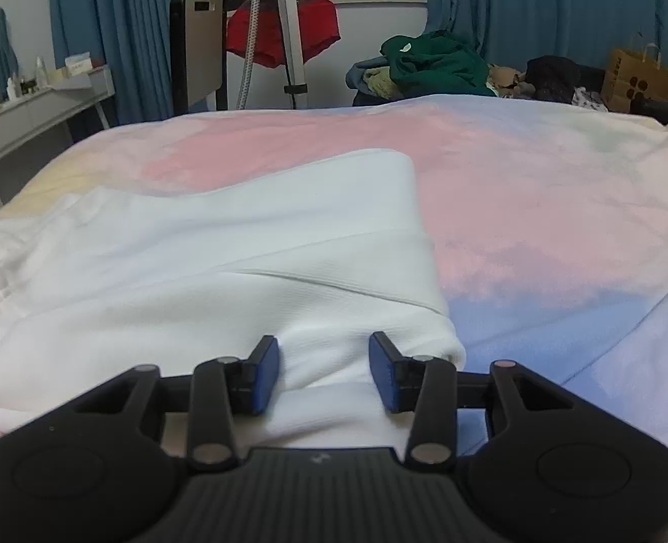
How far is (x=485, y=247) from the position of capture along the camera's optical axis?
0.282 m

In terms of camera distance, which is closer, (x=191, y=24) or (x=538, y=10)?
(x=191, y=24)

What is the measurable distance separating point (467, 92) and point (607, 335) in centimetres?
113.0

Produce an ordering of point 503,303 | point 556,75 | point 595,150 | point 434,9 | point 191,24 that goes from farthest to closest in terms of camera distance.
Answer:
point 434,9 > point 556,75 > point 191,24 > point 595,150 > point 503,303

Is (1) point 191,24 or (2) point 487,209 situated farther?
(1) point 191,24

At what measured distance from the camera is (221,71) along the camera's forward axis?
1.161m

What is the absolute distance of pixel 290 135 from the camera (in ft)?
1.499

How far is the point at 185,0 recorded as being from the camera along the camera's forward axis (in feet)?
2.461

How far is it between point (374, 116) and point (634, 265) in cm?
37.9

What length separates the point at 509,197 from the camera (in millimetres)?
339

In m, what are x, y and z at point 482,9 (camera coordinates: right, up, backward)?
(0.640, 1.099, -1.219)

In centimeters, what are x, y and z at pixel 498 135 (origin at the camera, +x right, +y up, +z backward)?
(21.9, 17.8, -44.2)

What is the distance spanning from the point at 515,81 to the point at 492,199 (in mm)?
1285

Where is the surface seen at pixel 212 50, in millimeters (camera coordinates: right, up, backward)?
(-394, 723, -1033)

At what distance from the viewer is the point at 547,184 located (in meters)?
0.356

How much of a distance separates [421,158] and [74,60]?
75.63 inches

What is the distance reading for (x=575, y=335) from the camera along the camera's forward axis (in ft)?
0.661

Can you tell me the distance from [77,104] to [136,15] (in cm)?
55.1

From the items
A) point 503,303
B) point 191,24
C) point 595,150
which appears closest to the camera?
point 503,303

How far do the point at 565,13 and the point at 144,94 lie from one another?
81.75 inches

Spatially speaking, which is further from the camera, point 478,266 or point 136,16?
point 136,16

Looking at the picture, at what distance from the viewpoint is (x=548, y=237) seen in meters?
0.288

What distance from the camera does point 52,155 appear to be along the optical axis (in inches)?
62.20
